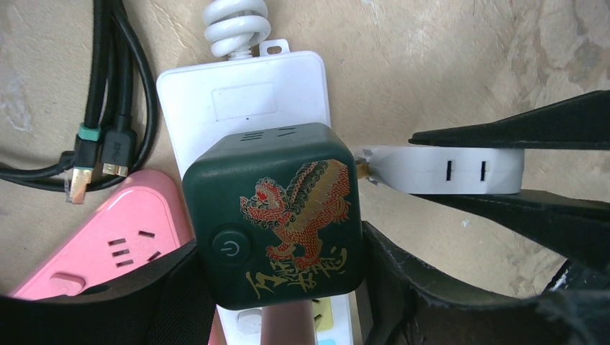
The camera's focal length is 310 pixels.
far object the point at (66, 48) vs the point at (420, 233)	the point at (420, 233)
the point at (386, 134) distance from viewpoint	18.9 cm
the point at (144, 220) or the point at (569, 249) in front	the point at (569, 249)
